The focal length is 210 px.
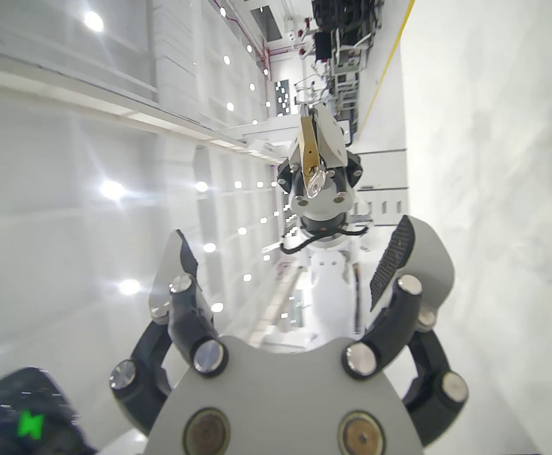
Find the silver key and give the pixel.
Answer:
(315, 185)

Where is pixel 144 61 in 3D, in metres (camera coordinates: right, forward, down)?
(-2.010, 2.860, -2.306)

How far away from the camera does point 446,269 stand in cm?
7.8

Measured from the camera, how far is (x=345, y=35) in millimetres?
3530

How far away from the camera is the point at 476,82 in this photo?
0.789 ft

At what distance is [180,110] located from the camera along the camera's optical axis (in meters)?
3.359

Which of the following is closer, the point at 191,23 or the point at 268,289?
the point at 191,23

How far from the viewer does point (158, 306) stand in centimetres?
8.0

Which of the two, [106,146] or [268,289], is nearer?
[106,146]

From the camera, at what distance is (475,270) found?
273mm

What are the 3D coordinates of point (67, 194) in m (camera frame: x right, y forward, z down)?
(-2.247, 2.011, -0.232)

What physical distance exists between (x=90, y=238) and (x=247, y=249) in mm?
3428

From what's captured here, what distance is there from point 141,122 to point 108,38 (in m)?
1.121

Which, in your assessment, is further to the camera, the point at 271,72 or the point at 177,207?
the point at 271,72

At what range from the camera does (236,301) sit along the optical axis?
16.293ft

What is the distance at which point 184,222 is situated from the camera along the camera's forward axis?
137.09 inches

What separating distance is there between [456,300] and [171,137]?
3823 millimetres

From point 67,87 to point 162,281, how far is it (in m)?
2.830
